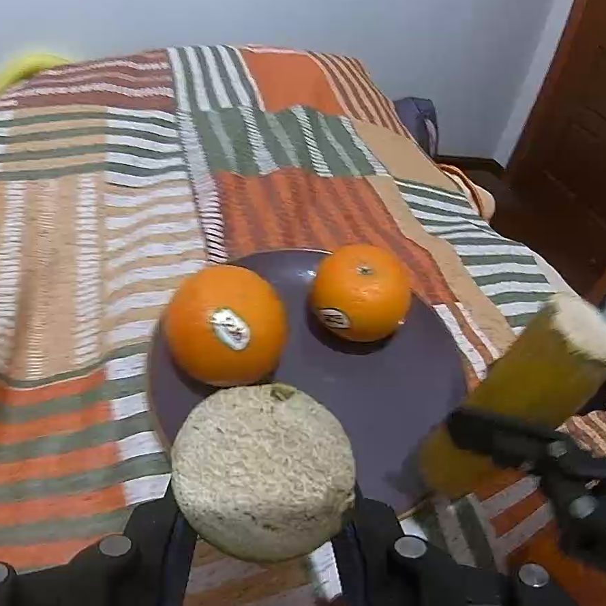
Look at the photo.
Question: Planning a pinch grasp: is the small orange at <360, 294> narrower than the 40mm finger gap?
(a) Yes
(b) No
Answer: b

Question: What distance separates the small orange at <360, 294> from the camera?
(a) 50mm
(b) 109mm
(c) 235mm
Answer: c

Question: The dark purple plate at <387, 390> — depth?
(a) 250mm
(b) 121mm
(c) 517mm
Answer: a

